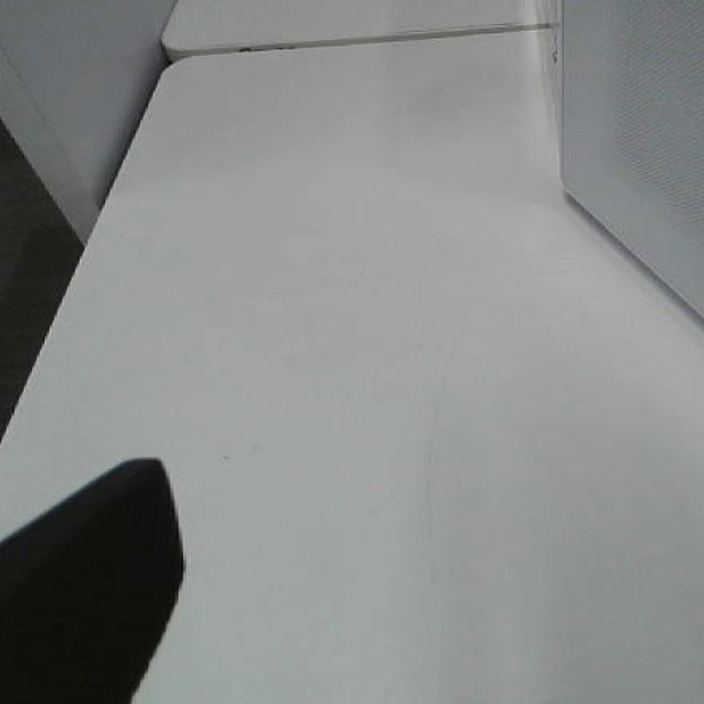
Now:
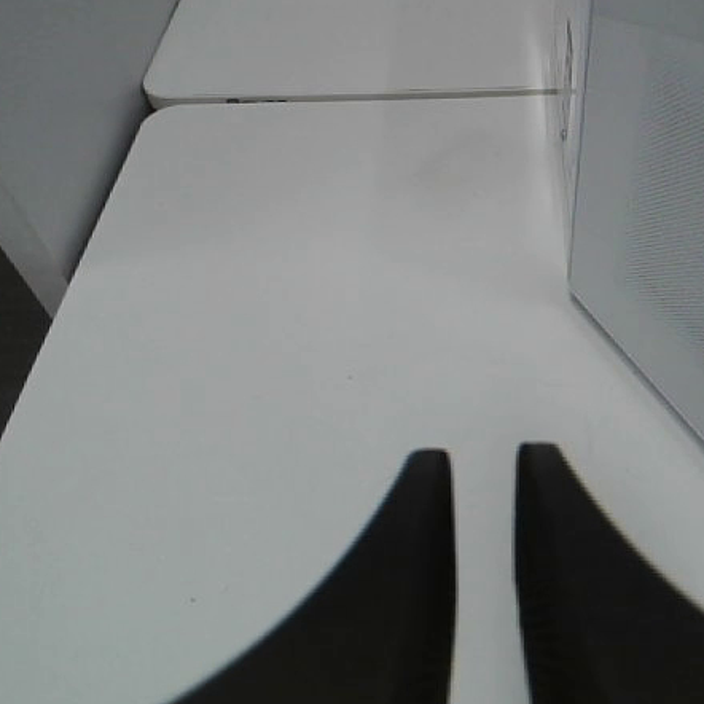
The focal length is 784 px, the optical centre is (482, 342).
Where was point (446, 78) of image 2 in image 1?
[444, 21]
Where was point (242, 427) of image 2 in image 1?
[264, 320]
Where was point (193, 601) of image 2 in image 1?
[226, 460]
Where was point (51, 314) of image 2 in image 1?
[84, 241]
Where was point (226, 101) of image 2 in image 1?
[239, 50]
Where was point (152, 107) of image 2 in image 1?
[169, 60]
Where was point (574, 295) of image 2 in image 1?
[567, 193]
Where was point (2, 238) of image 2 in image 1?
[38, 166]
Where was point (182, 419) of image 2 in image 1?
[209, 316]
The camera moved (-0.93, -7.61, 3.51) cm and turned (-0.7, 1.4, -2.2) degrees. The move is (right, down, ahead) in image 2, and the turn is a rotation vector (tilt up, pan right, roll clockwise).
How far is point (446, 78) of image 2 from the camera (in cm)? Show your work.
In image 1: (444, 21)
Lens distortion: small
Without the rotation = (444, 21) rotated by (0.7, -1.4, 2.2) degrees = (437, 8)
Shift in y = 8 - 78 = -70 px
Pixels from centre = 8 - 342 = -334 px
Depth = (focal length * move down - pixels from centre * move ahead) / shift = (784 * (-7.61) - (-334) * 3.51) / (-70) = (-5966.24 - (-1172.34)) / (-70) = -4793.9 / (-70) = 68.5 cm
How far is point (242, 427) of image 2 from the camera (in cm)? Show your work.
In image 1: (264, 320)
Lens distortion: small
Without the rotation = (264, 320) rotated by (0.7, -1.4, 2.2) degrees = (244, 301)
Shift in y = 301 - 427 = -126 px
Pixels from centre = 301 - 342 = -41 px
Depth = (focal length * move down - pixels from centre * move ahead) / shift = (784 * (-7.61) - (-41) * 3.51) / (-126) = (-5966.24 - (-143.91)) / (-126) = -5822.33 / (-126) = 46.2 cm
